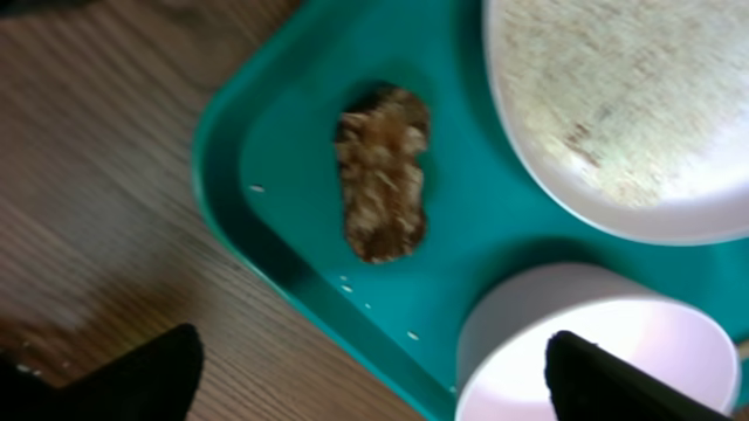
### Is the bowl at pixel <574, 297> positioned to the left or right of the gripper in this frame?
Right, no doubt.

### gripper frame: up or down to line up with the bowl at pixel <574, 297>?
Shift down.

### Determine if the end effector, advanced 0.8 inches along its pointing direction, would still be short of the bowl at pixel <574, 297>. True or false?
true

